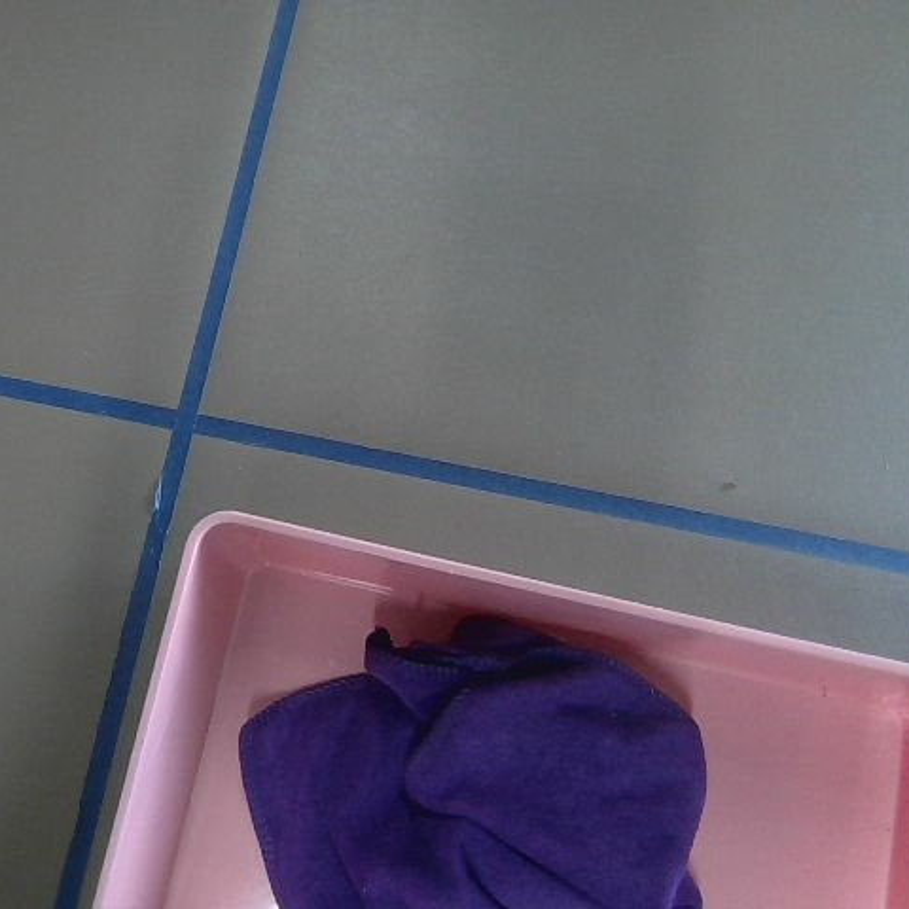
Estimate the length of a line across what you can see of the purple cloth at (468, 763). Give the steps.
Physical size ~ 19.1 cm
Edges: (243, 763), (703, 763)
Size in the image = 703 - 243 = 460 px
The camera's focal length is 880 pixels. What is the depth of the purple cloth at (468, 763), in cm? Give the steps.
Distance from the camera = focal length * physical size / size in the image = 880 * 19.1 / 460 = 36.5 cm
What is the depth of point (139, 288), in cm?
44.0
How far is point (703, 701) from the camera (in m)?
0.390
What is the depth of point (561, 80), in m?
0.457
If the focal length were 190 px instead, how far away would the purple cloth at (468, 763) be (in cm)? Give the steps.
Distance from the camera = focal length * physical size / size in the image = 190 * 19.1 / 460 = 7.9 cm
